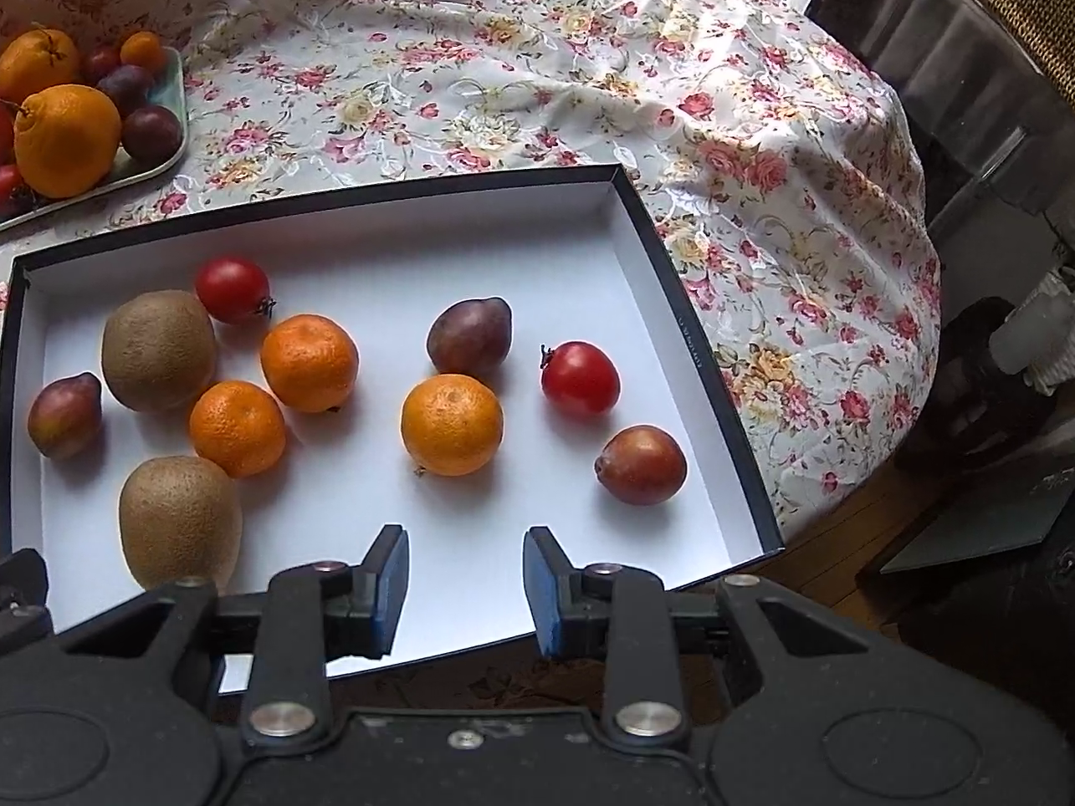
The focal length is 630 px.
Grasp planning: width of the red cherry tomato at [580, 380]? Measure in millimeters. 36 mm
What's the z-distance of the red cherry tomato at [580, 380] from the camera? Measure in millimeters. 280 mm
How far does the white box at [566, 245] lie from the point of view of this shot? Measure in millimeters. 344 mm
